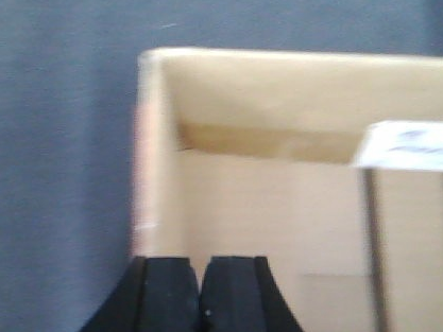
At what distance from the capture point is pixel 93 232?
0.980 ft

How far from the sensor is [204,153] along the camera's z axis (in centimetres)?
30.9

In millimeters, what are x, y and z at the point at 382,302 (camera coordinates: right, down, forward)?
(86, 72, 292)

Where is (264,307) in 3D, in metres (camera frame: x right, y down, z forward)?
(0.007, 0.024, 0.092)

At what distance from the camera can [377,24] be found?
34.8 centimetres

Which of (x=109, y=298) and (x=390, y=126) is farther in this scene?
(x=390, y=126)

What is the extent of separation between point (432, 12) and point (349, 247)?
0.563ft

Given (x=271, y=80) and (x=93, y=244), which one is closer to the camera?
(x=271, y=80)

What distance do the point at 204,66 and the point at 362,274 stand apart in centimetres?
15.4

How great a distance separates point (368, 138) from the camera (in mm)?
256

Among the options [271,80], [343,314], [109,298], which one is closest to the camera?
[109,298]

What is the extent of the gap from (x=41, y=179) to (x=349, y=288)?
0.604ft

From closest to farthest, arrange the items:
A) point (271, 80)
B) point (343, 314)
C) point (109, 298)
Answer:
point (109, 298) → point (271, 80) → point (343, 314)

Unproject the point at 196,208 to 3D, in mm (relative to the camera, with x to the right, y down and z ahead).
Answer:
(-15, 24, 299)

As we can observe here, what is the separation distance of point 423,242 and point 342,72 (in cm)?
14.2

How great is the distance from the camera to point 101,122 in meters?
0.32

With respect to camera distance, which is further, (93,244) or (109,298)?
(93,244)

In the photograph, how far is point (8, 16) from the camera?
13.05 inches

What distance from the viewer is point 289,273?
291 mm

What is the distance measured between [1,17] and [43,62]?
43mm

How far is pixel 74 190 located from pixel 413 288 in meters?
0.20

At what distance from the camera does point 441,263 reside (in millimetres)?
299

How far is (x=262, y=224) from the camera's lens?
297 mm
